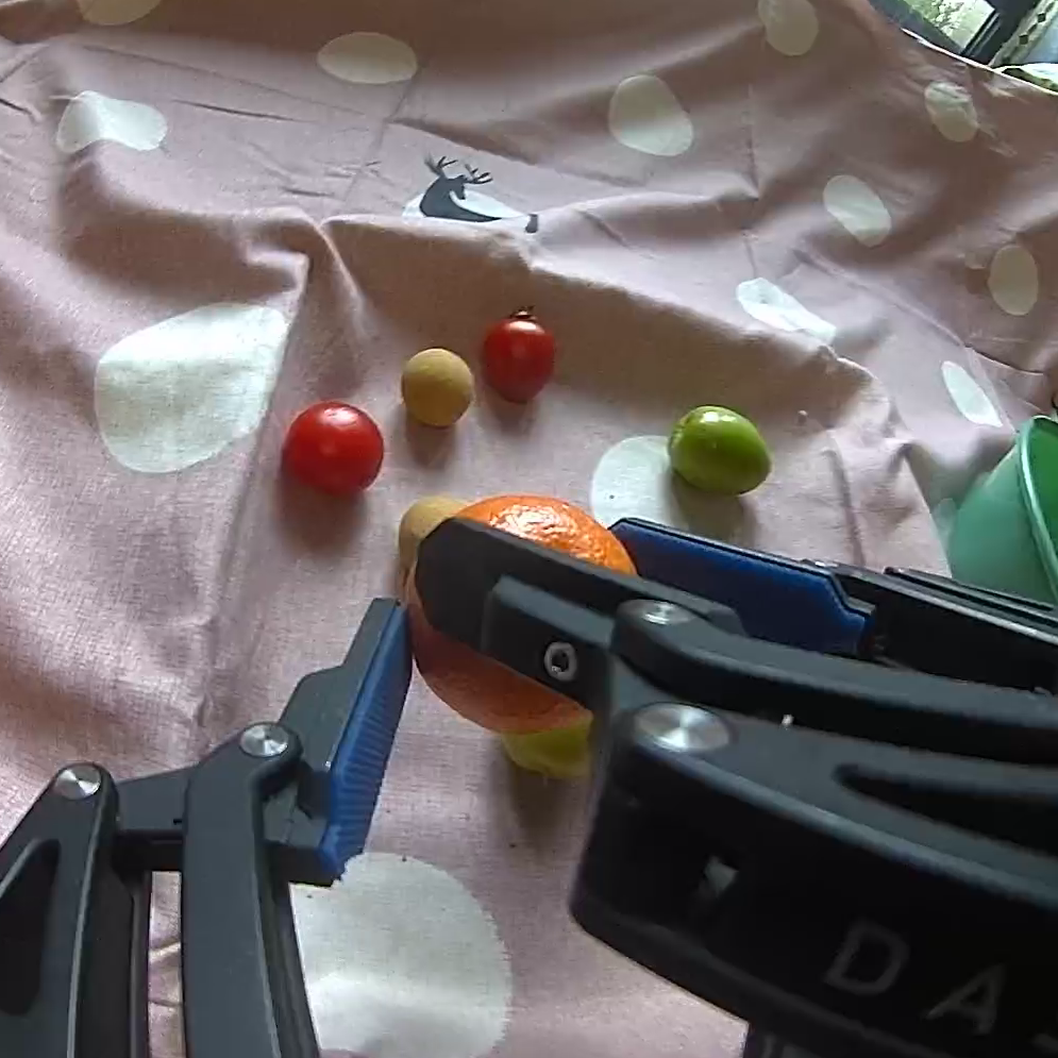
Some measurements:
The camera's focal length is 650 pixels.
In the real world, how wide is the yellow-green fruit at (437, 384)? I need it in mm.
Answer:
25
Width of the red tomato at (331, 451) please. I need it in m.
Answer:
0.030
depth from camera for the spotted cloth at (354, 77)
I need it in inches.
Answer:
13.7
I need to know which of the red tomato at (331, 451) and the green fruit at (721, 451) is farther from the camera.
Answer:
green fruit
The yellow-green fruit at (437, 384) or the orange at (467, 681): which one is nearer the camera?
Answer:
orange
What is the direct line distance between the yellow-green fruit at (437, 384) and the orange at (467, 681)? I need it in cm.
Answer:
13.4
